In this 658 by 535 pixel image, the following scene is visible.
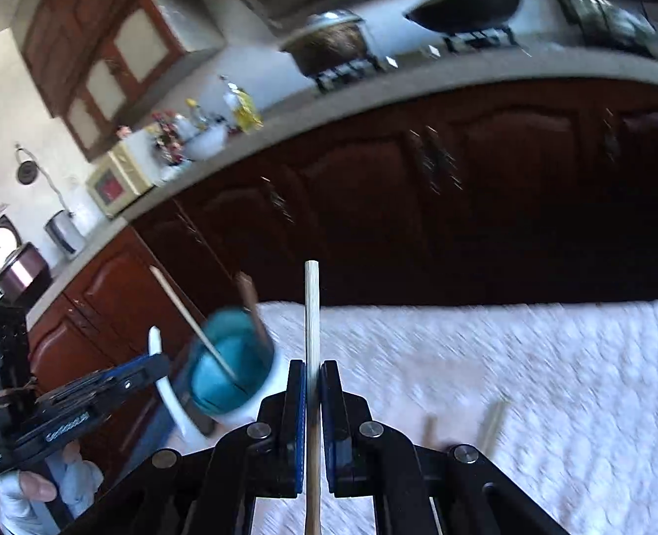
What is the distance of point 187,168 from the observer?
31.91 inches

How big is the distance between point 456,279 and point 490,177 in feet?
1.002

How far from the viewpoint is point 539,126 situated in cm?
45.3

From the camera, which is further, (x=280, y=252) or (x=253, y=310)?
(x=280, y=252)

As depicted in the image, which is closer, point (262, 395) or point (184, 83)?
point (262, 395)

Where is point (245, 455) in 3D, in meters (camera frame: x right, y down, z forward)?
(-0.021, 0.048, 0.065)

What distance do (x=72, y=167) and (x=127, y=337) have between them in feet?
3.692

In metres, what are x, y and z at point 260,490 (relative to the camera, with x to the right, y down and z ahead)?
(-0.017, 0.057, 0.061)

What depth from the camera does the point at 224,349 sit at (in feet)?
1.159

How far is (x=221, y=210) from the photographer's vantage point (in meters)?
0.898

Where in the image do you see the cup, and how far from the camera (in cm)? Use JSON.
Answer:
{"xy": [229, 372], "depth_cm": 34.5}

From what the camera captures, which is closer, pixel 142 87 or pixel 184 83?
pixel 142 87

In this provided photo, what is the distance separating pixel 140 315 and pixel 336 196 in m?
0.988

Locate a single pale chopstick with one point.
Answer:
[312, 313]

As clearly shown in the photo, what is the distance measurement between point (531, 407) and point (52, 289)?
1.358m

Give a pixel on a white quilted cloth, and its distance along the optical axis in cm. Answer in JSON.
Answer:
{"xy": [501, 387], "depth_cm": 26.4}

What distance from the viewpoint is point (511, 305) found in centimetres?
75.2

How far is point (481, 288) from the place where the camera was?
2.499 feet

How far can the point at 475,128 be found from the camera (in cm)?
51.7

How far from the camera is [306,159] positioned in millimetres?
700
